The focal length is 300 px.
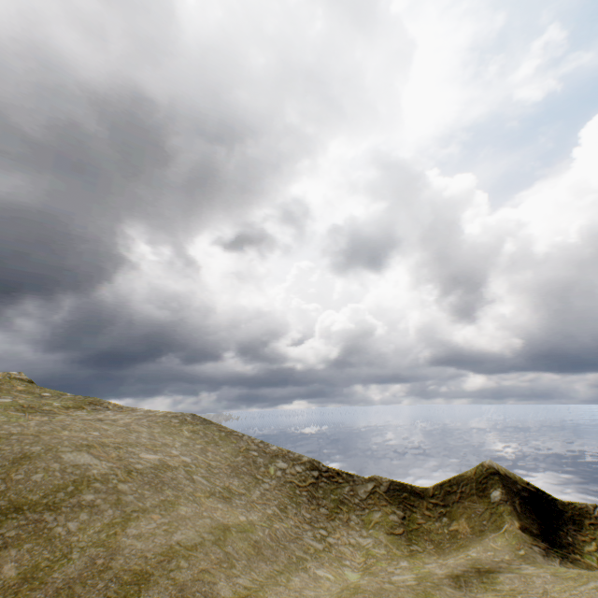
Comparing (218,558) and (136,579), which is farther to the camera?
(218,558)

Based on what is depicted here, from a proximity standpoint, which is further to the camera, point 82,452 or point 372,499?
point 372,499

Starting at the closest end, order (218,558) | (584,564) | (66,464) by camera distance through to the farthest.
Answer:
(218,558)
(66,464)
(584,564)

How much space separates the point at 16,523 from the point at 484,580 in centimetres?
1977

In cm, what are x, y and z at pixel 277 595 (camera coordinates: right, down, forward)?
(-79, 1071, 1080)

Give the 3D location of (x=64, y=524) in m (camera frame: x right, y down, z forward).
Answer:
(-9.22, 8.85, 11.73)

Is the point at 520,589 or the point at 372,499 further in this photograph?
the point at 372,499

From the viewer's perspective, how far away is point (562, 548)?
65.8 ft

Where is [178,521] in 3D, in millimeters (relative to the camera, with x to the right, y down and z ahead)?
(-5490, 10190, 13672)

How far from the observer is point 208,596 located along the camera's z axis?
9914 millimetres

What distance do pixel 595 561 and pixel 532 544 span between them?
487cm

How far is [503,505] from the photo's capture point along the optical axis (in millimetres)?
22547

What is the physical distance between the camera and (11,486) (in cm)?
1280

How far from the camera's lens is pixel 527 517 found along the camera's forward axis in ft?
71.7

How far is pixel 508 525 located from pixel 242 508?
61.1ft

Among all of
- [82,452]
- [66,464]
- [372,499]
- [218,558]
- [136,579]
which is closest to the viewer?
[136,579]

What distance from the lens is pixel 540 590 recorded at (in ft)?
38.6

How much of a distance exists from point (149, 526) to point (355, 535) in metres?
16.4

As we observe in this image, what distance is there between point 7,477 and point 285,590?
1283 centimetres

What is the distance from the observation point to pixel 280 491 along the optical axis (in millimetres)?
24812

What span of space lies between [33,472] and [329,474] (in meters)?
23.3

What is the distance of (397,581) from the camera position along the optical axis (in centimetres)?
1335

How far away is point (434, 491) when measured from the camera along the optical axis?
26656 millimetres
